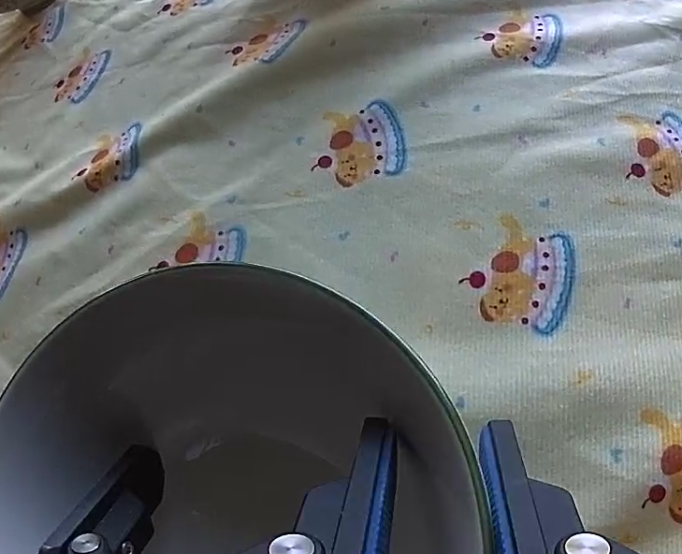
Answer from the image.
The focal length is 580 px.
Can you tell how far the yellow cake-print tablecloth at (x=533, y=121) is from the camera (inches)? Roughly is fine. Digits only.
8
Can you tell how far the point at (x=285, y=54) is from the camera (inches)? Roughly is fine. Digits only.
9
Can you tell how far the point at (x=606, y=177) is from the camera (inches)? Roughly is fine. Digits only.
7
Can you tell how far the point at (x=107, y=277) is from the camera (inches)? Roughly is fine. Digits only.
9
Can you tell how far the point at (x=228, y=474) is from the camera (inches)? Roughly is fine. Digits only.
6
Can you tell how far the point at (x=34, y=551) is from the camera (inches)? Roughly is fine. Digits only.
5
